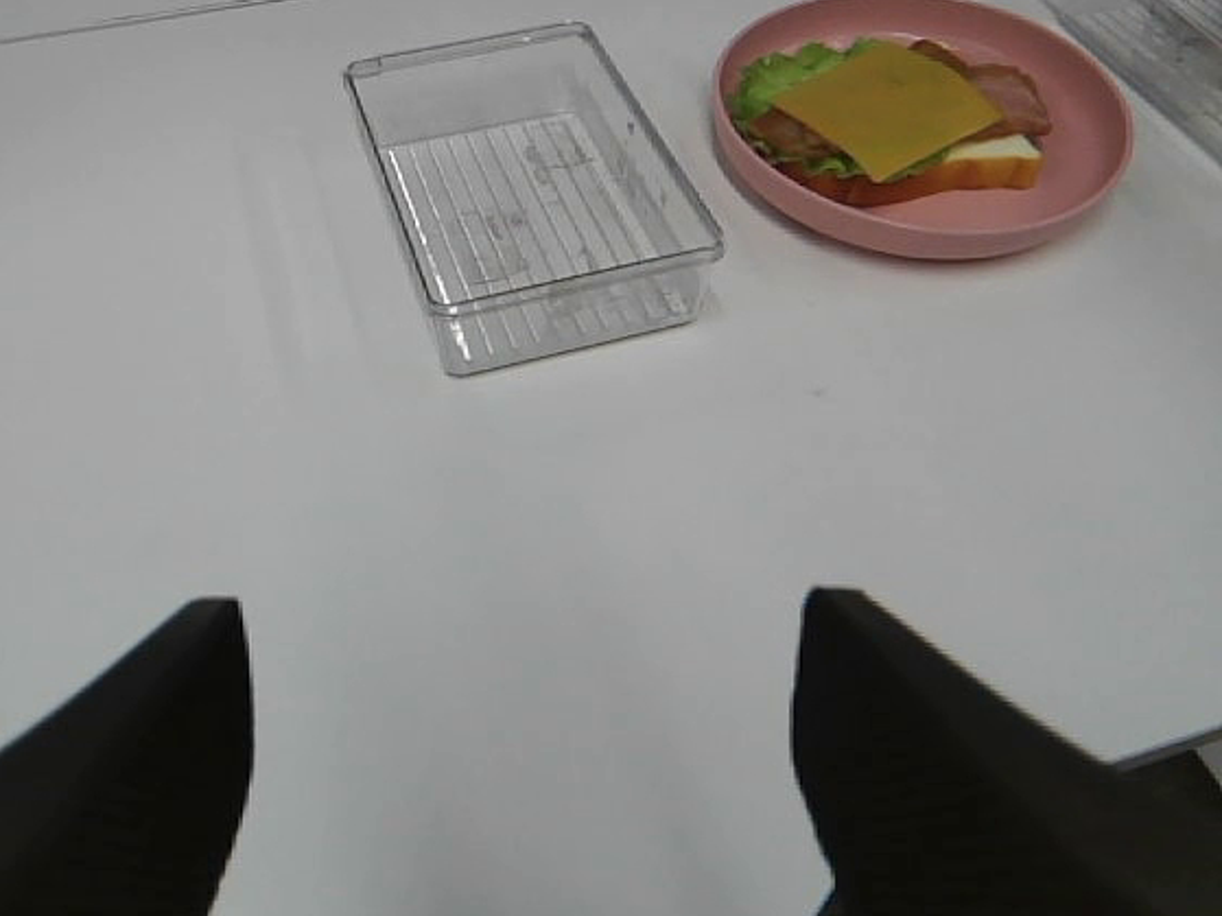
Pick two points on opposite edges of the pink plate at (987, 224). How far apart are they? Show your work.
Physical size ~ 20.3 cm
Opposite edges: (714, 107), (1132, 145)
Size in pixels = sqrt((1132 - 714)**2 + (145 - 107)**2) = 420 px
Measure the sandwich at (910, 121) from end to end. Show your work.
Physical size ~ 16.0 cm
Opposite edges: (733, 121), (1050, 121)
Size in pixels = 1050 - 733 = 317 px
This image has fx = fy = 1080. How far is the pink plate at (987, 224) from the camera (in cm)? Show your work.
Distance from the camera = focal length * physical size / size in pixels = 1080 * 20.3 / 420 = 52.2 cm
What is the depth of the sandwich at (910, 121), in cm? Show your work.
Distance from the camera = focal length * physical size / size in pixels = 1080 * 16.0 / 317 = 54.5 cm
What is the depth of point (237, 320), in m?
0.502
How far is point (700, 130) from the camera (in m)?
0.597
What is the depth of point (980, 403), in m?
0.468
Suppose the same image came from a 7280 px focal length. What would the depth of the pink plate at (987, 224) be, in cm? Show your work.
Distance from the camera = focal length * physical size / size in pixels = 7280 * 20.3 / 420 = 351.9 cm
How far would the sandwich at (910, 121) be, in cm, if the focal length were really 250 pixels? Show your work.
Distance from the camera = focal length * physical size / size in pixels = 250 * 16.0 / 317 = 12.6 cm
